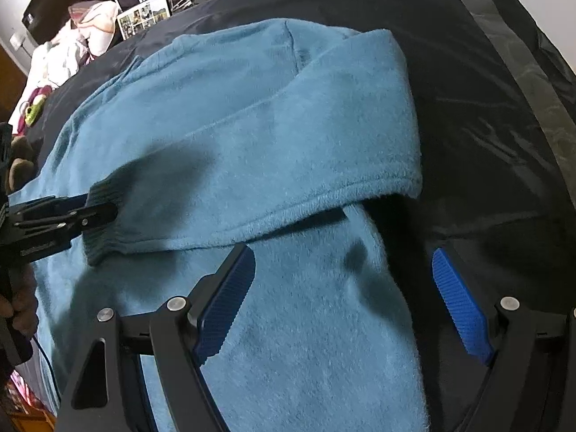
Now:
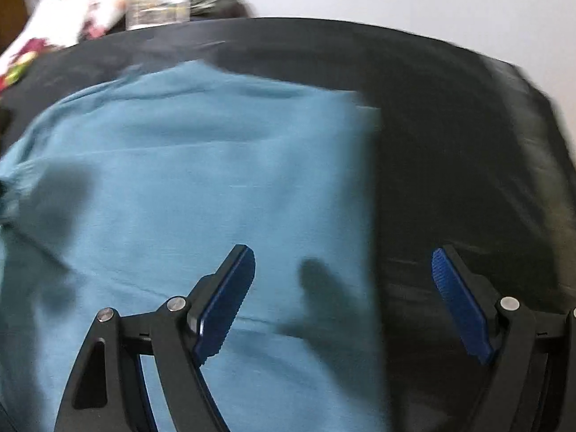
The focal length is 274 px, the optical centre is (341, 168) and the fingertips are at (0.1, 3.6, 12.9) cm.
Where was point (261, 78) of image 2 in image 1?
[235, 26]
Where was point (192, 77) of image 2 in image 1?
[183, 44]
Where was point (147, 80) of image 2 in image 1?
[148, 60]
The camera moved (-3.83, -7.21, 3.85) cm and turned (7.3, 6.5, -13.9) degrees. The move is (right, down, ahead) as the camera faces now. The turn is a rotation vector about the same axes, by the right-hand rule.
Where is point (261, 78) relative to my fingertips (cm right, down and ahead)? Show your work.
Match in image 1: (235, 26)
Lens distortion: too large to triangulate
Depth by eye ≈ 25.4 cm
Right of the camera ≈ -8.0 cm
Down from the camera ≈ -9.0 cm
From the fingertips = (right, down, depth) − fingertips = (-8.0, -9.0, 25.4) − (0.1, 3.6, 12.9) = (-8.1, -12.6, 12.5) cm
Between the fingers? no
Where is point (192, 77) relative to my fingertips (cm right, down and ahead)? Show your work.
Match in image 1: (183, 44)
Lens distortion: too large to triangulate
Depth by eye ≈ 22.6 cm
Right of the camera ≈ -14.4 cm
Down from the camera ≈ -8.8 cm
From the fingertips = (right, down, depth) − fingertips = (-14.4, -8.8, 22.6) − (0.1, 3.6, 12.9) = (-14.5, -12.4, 9.7) cm
Between the fingers? no
